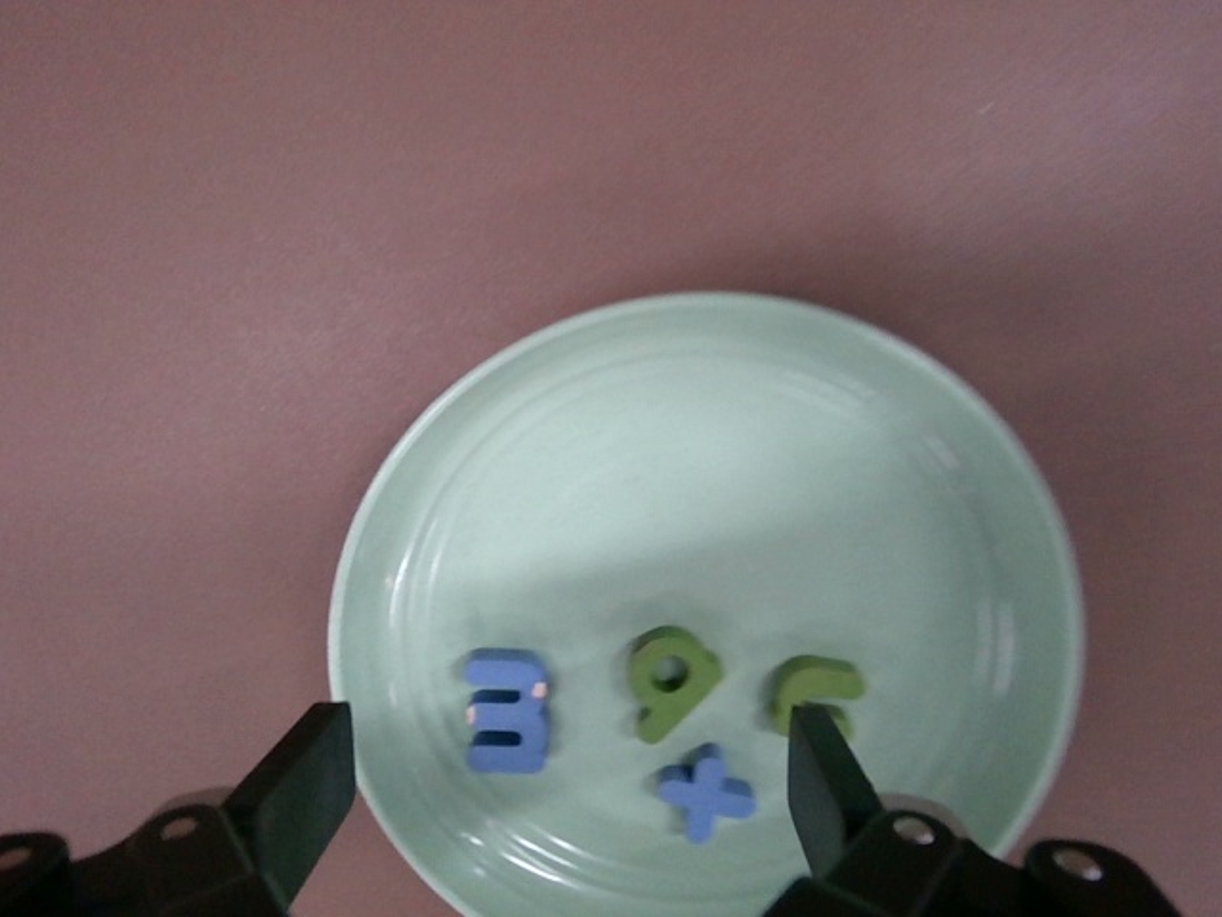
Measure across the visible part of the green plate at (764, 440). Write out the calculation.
Actual size: about 19.5 cm
Opposite edges: (331, 605), (1081, 605)
Apparent size = 1081 - 331 = 750 px
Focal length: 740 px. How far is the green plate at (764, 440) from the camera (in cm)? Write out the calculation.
Distance = focal length * actual size / apparent size = 740 * 19.5 / 750 = 19.2 cm
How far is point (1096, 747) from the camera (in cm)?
22.6
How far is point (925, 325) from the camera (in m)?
0.205
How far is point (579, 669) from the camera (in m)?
0.222
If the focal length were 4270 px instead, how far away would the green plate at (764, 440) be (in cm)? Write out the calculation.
Distance = focal length * actual size / apparent size = 4270 * 19.5 / 750 = 111.0 cm
